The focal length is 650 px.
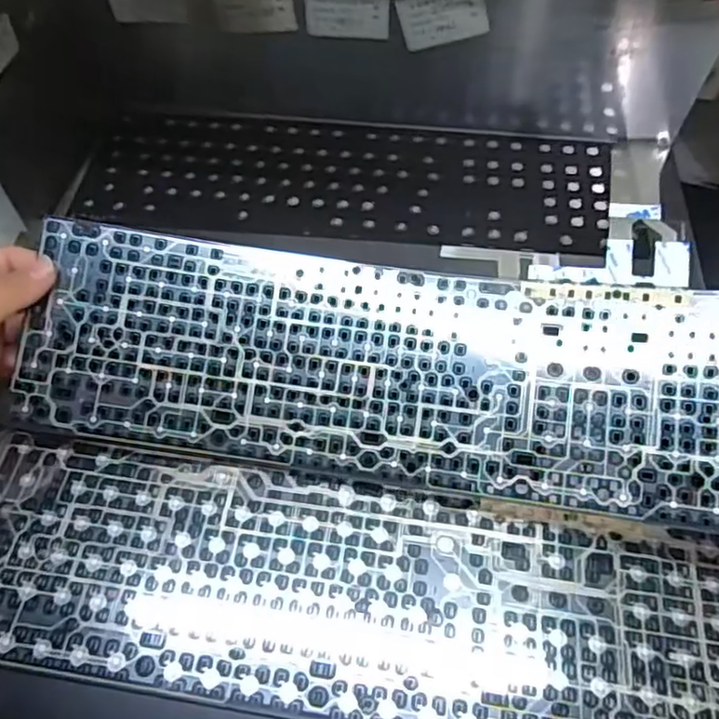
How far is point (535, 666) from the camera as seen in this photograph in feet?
1.05

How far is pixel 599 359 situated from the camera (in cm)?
35.0

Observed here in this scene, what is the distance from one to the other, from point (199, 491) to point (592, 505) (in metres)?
0.21

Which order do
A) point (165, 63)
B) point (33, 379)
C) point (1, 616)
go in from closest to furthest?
point (1, 616)
point (33, 379)
point (165, 63)

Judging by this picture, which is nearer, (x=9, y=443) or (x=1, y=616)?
(x=1, y=616)

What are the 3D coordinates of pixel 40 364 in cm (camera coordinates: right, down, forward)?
(-18.2, 0.3, 36.8)

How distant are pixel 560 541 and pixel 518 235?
0.740 feet

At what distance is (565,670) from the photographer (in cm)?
31.9

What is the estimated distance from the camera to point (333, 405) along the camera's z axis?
369 millimetres

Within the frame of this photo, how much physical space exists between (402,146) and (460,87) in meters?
0.08

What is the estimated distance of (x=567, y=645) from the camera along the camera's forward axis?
0.33 meters

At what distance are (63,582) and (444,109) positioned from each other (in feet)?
1.50

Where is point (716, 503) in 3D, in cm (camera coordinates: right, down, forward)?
(17.2, 7.0, 31.9)

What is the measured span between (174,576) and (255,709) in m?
0.08

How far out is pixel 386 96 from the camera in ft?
1.89

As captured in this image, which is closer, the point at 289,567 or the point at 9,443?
the point at 289,567

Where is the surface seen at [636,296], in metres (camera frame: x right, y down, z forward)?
(0.149, -0.034, 0.352)

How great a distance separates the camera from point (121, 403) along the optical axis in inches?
14.53

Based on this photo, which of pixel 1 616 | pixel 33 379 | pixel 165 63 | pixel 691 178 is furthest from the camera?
pixel 165 63

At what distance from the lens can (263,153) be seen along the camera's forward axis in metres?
0.53

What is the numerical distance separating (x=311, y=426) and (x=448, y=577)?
0.11m

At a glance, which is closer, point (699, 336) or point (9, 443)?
point (699, 336)

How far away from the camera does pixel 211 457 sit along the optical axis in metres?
0.38
